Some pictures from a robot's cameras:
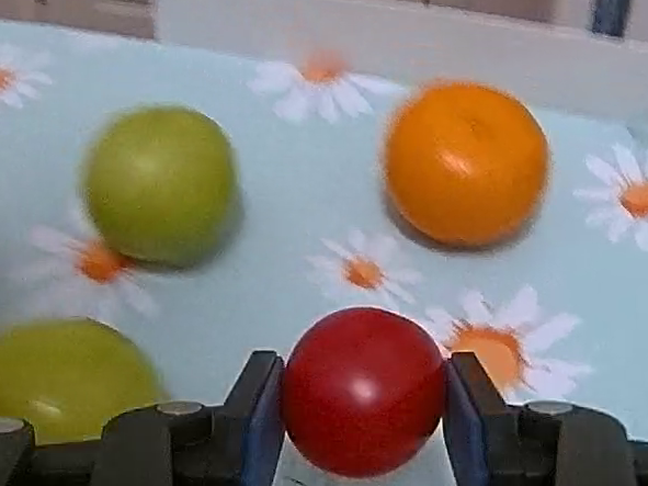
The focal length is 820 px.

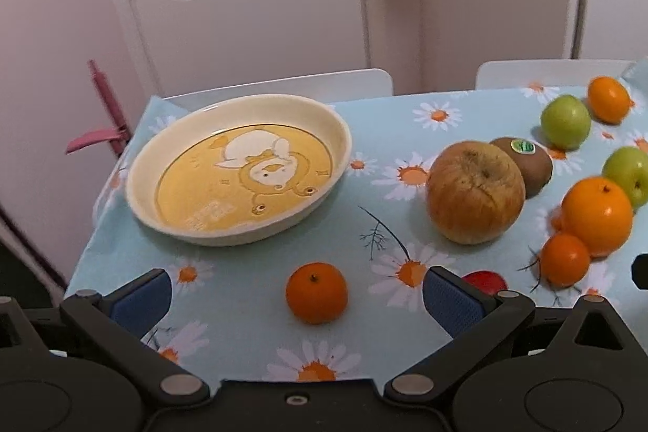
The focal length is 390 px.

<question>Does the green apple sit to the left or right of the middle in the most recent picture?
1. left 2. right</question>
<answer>2. right</answer>
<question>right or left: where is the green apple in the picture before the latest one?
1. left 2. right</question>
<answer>1. left</answer>
